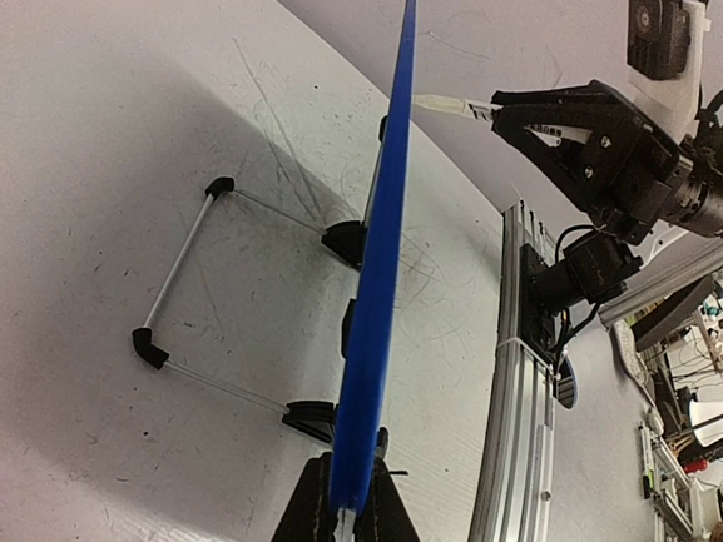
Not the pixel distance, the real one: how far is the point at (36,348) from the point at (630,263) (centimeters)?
~56.0 cm
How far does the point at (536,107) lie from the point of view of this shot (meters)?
~0.207 m
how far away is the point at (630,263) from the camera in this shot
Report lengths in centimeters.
~44.0 cm
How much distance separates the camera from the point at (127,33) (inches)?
~12.7 in
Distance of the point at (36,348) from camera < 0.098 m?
no
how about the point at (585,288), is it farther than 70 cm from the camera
no
